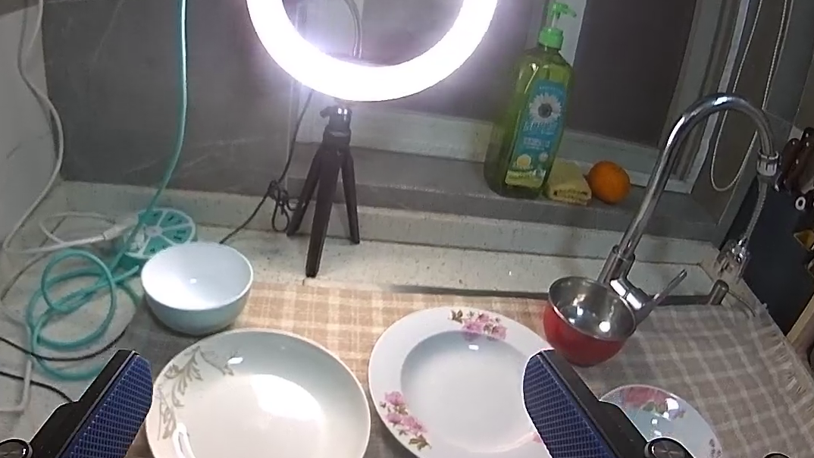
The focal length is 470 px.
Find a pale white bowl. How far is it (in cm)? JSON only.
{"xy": [197, 286], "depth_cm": 46.0}
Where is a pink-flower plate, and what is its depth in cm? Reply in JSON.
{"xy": [461, 392], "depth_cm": 41.1}
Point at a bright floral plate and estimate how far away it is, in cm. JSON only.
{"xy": [669, 418], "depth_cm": 35.9}
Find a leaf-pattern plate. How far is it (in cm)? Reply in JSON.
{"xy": [264, 422], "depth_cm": 36.3}
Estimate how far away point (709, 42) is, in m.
0.639
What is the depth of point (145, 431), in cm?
33.6
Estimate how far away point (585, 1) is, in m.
0.600
